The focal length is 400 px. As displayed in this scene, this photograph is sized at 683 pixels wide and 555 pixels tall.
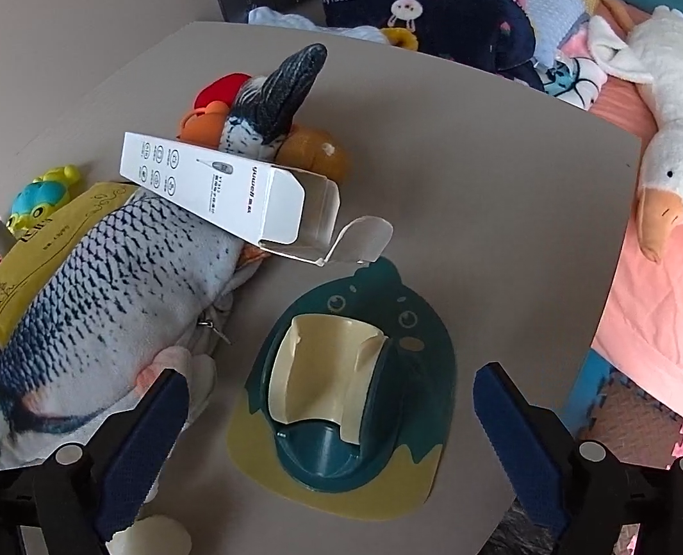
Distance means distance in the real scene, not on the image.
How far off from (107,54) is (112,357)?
39.3 centimetres

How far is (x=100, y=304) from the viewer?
0.127m

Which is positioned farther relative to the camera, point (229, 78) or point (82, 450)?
point (229, 78)

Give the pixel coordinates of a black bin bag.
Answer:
[521,539]

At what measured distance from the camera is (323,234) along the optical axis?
4.84 inches

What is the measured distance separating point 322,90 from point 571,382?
23.3cm

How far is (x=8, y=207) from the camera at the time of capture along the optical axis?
25.1 cm

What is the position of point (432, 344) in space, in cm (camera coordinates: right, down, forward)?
(3.6, 2.7, 15.2)

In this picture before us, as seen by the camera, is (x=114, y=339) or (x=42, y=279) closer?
(x=114, y=339)

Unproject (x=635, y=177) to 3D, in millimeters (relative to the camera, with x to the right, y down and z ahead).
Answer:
(178, -58, 182)

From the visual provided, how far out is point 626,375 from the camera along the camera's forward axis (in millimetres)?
734

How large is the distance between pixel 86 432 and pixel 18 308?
75 mm

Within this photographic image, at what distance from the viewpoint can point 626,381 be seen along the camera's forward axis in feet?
2.535

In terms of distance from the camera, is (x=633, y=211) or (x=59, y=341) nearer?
(x=59, y=341)

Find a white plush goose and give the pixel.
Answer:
(675, 116)

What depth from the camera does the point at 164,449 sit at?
0.086 metres

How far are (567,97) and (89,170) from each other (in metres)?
0.692

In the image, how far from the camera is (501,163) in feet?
0.646

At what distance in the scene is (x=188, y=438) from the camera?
14.3 cm
